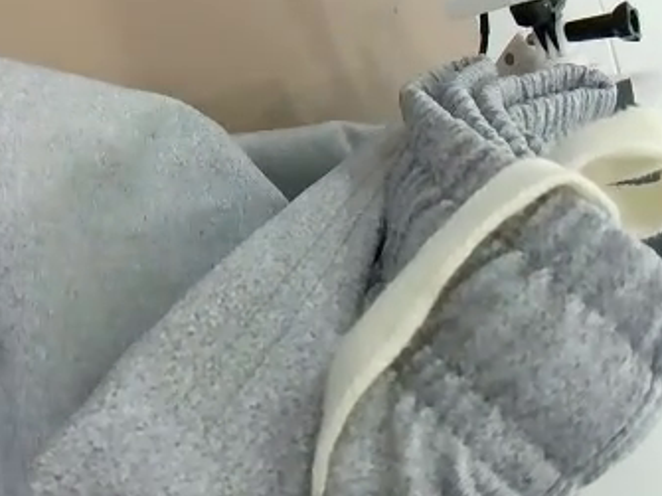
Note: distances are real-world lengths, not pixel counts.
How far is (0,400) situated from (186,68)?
0.130 meters

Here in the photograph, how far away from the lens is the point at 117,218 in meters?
0.157

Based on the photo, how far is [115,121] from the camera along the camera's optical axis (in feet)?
0.544

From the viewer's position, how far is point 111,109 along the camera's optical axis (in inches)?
6.54

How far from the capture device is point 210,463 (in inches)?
3.38

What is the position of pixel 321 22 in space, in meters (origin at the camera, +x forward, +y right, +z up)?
(0.328, -0.003, 0.106)

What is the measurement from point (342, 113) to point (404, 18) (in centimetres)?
15.4

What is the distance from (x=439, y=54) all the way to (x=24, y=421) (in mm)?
456

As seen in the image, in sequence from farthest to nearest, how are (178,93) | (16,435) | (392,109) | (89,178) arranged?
(392,109) → (178,93) → (89,178) → (16,435)

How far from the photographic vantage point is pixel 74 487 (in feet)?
0.268

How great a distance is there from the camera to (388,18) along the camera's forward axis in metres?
0.425

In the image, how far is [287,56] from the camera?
0.950 feet

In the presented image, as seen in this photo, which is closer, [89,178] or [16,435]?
[16,435]

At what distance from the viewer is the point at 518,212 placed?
0.305 feet

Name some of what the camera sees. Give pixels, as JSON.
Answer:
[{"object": "pants", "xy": [180, 396]}, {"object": "flat white drawstring", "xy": [453, 240]}]

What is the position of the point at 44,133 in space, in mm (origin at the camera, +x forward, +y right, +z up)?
(148, -63, 26)

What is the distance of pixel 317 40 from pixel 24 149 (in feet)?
0.658

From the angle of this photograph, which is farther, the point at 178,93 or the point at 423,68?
the point at 423,68
